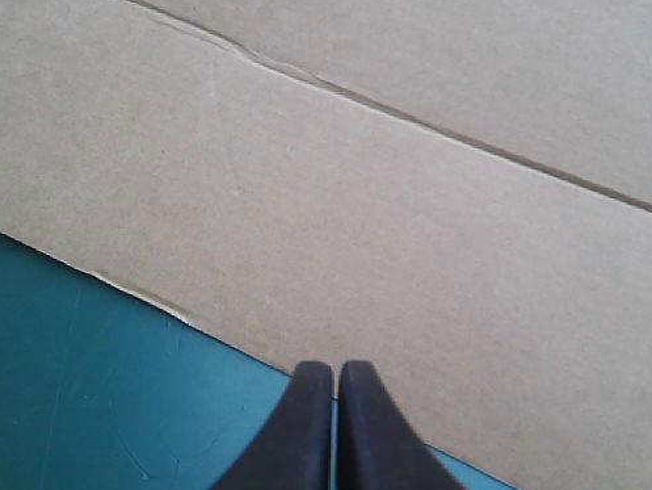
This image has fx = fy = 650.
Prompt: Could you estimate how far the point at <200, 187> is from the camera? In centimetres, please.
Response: 24

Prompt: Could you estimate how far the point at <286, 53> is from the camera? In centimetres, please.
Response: 26

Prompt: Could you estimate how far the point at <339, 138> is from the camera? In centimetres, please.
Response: 25

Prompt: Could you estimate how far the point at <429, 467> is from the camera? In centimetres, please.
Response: 8

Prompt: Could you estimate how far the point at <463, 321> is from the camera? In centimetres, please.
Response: 22

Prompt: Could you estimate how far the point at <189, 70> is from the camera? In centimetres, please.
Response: 26

